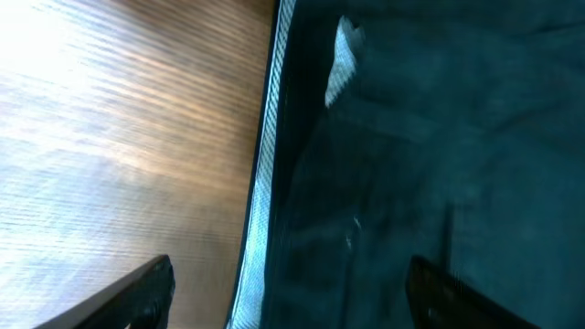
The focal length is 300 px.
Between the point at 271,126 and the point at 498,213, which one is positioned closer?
the point at 271,126

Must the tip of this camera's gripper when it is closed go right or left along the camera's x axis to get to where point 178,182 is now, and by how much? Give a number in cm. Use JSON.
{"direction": "left", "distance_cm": 4.7}

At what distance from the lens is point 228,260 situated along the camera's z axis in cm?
14.2

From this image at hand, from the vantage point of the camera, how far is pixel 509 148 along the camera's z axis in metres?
0.18

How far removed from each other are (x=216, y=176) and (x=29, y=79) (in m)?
0.07

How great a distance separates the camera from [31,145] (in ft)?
0.34

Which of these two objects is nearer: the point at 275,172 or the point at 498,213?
the point at 275,172

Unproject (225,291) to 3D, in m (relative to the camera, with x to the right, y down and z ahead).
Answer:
(-0.034, 0.062, 0.147)

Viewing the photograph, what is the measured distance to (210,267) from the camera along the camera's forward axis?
14.0 centimetres

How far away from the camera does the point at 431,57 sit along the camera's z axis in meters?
0.15

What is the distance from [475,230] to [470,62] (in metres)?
0.11

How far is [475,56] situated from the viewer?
0.15 metres

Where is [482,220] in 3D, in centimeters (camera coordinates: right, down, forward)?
(12.4, 3.6, 19.4)

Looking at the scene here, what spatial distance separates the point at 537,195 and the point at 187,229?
0.759ft

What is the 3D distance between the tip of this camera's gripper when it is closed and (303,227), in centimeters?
5.6

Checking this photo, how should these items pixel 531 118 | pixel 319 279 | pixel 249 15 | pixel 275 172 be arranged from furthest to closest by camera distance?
pixel 531 118 > pixel 319 279 > pixel 275 172 > pixel 249 15

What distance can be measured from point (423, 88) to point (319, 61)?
0.194ft

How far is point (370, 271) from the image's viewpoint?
172mm

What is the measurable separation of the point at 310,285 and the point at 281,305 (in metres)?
0.02

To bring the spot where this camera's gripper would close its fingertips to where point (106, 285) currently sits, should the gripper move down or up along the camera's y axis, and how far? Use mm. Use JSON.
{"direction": "down", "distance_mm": 18}

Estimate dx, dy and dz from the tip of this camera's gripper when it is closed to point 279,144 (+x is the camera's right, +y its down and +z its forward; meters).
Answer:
(-0.005, -0.043, 0.039)

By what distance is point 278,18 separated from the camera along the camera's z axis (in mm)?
119

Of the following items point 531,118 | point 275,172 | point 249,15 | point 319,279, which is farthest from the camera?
point 531,118

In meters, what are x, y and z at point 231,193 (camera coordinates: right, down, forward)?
(-0.028, 0.013, 0.133)

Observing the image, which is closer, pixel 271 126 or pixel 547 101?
pixel 271 126

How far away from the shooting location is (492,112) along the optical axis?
17.0 cm

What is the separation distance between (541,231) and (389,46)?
19.4 cm
